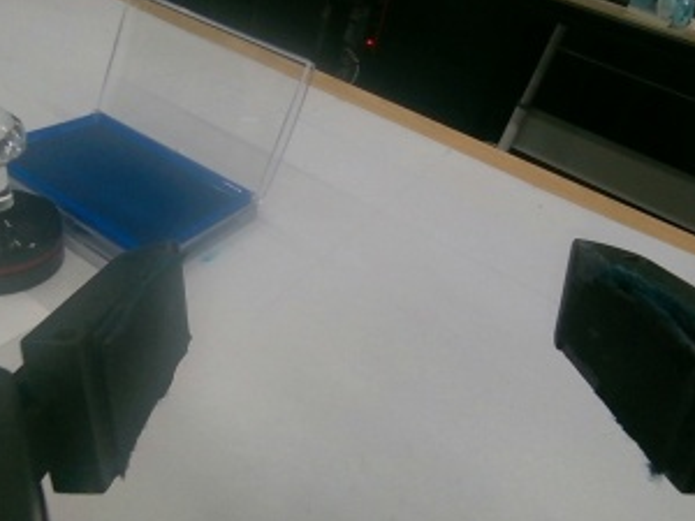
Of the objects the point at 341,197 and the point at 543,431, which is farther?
the point at 341,197

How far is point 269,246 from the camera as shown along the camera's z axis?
0.939 ft

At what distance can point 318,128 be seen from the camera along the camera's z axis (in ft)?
1.396

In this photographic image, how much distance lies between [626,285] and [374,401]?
154 millimetres

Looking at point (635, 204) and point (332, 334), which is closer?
point (332, 334)

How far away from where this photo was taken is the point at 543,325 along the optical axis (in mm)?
288

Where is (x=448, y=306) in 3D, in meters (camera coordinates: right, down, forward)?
(0.056, 0.026, 0.282)

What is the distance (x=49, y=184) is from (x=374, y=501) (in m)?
0.224

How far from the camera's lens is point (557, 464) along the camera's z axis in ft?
0.713

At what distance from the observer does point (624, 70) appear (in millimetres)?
1436

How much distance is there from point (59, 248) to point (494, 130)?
164.9 cm

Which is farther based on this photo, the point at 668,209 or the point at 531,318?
the point at 668,209

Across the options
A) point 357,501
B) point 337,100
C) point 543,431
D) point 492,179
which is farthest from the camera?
point 337,100

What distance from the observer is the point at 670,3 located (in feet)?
3.509

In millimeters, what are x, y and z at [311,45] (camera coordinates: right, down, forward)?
(-131, -779, 1806)

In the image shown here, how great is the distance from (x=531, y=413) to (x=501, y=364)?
1.12 inches

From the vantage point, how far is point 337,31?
181.3cm

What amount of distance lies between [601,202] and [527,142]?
1274 millimetres

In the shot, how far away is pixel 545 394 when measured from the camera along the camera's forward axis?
0.809 feet

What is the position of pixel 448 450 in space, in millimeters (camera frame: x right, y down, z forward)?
(41, 78, 209)

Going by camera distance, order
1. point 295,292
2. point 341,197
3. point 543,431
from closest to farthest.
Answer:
point 543,431 → point 295,292 → point 341,197

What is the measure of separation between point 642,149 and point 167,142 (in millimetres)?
1563

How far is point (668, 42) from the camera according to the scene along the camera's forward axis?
1.059 m
